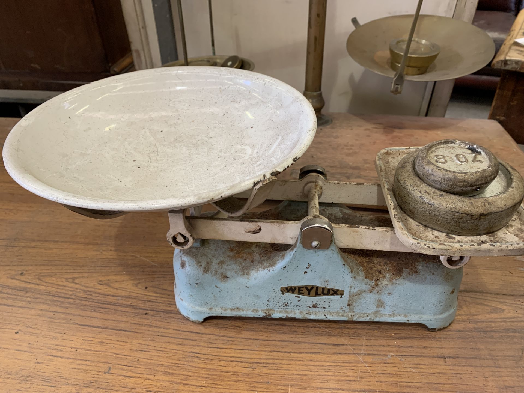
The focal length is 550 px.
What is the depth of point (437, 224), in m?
0.403
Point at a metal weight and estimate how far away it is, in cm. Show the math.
Pixel: (456, 166)
Endpoints: (414, 161), (497, 172)
Span in pixels = √((497 - 414)² + (172 - 161)²) = 84 px
Real span ≈ 6.2 cm
Depth = focal length × real span / span in pixels = 550 × 6.2 / 84 = 40.6 cm
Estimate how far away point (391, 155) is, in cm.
48.4
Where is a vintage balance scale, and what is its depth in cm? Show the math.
Pixel: (241, 170)
Endpoints: (14, 130), (517, 255)
Span in pixels = √((517 - 14)² + (255 - 130)²) = 518 px
Real span ≈ 41.3 cm
Depth = focal length × real span / span in pixels = 550 × 41.3 / 518 = 43.9 cm
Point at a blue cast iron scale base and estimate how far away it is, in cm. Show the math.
Pixel: (314, 277)
Endpoints: (175, 271), (458, 283)
Span in pixels = √((458 - 175)² + (283 - 271)²) = 283 px
Real span ≈ 23.0 cm
Depth = focal length × real span / span in pixels = 550 × 23.0 / 283 = 44.7 cm
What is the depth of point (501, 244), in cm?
39.2
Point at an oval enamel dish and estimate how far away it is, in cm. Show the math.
Pixel: (160, 137)
Endpoints: (3, 157), (315, 119)
Span in pixels = √((315 - 3)² + (157 - 119)²) = 314 px
Real span ≈ 25.7 cm
Depth = focal length × real span / span in pixels = 550 × 25.7 / 314 = 45.0 cm
